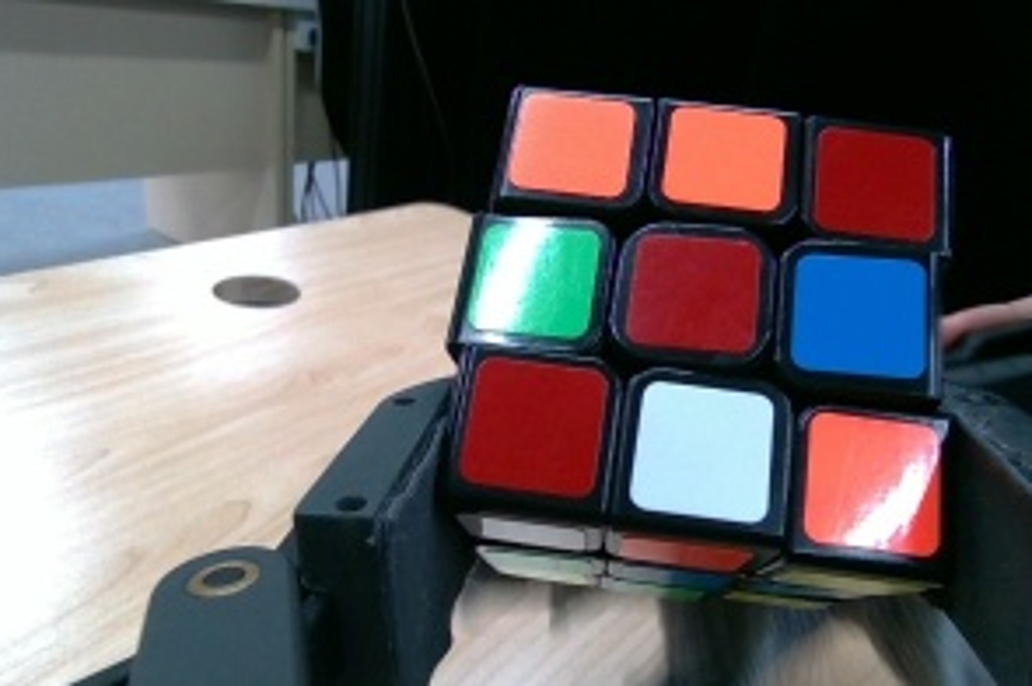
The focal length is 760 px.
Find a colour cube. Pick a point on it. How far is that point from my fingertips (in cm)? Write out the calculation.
Where the fingertips would meet: pixel (675, 433), depth ≈ 11.2 cm
Colour cube: pixel (697, 428), depth ≈ 8.9 cm
Forward = object depth - fingertip depth = 8.9 - 11.2 = -2.3 cm
Right of the fingertips ≈ 0.1 cm
Down from the fingertips ≈ -0.1 cm
Total distance = √(forward² + right² + down²) = √((-2.3)² + 0.1² + (-0.1)²) = 2.3 cm
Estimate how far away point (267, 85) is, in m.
1.678
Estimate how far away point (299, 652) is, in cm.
6.1
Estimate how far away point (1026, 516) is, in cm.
7.3
